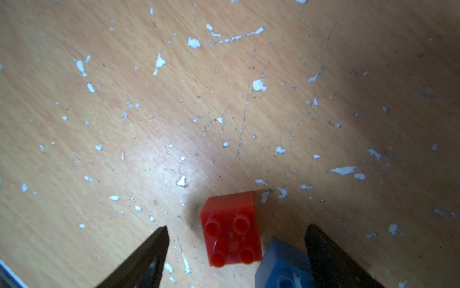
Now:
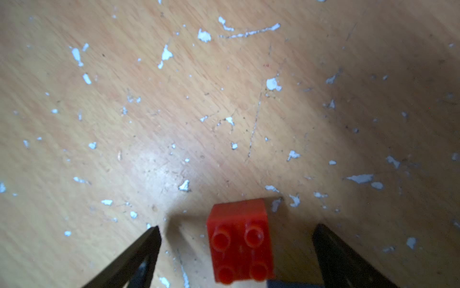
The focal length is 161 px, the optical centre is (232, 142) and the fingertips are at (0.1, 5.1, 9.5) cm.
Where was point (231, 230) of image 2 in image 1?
[221, 220]
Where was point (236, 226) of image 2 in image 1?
[226, 216]
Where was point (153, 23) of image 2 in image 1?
[146, 33]
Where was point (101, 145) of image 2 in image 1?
[106, 147]
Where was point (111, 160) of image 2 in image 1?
[115, 160]
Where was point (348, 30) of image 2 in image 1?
[329, 30]
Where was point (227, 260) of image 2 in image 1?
[218, 246]
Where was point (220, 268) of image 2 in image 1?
[212, 253]
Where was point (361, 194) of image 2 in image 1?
[345, 185]
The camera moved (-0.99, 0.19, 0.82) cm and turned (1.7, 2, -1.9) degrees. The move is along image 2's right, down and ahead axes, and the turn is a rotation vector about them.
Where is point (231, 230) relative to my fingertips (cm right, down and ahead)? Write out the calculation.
In image 1: (221, 220)
Lens distortion: small
Without the rotation = (221, 220) rotated by (-1.7, -2, 1.9) degrees = (212, 226)
Disparity in x = 212 - 231 = -19 px
Pixels from centre = 212 - 232 = -20 px
Depth = (focal length × move right - pixels from centre × move ahead) / disparity = (161 × (-0.99) - (-20) × 0.82) / (-19) = (-159.39 - (-16.4)) / (-19) = -142.99 / (-19) = 7.5 cm
Right of the camera ≈ 0.0 cm
Down from the camera ≈ 3.8 cm
From the fingertips = (right, down, depth) - fingertips = (0.0, 3.8, 7.5) - (0.1, 5.1, 9.5) = (-0.1, -1.3, -2.0) cm
Between the fingers? no
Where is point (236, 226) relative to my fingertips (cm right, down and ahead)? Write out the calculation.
In image 1: (226, 216)
Lens distortion: small
Without the rotation = (226, 216) rotated by (-1.7, -2, 1.9) degrees = (218, 222)
Disparity in x = 218 - 236 = -18 px
Pixels from centre = 218 - 232 = -14 px
Depth = (focal length × move right - pixels from centre × move ahead) / disparity = (161 × (-0.99) - (-14) × 0.82) / (-18) = (-159.39 - (-11.48)) / (-18) = -147.91 / (-18) = 8.2 cm
Right of the camera ≈ 0.2 cm
Down from the camera ≈ 4.0 cm
From the fingertips = (right, down, depth) - fingertips = (0.2, 4.0, 8.2) - (0.1, 5.1, 9.5) = (0.1, -1.1, -1.3) cm
Between the fingers? maybe
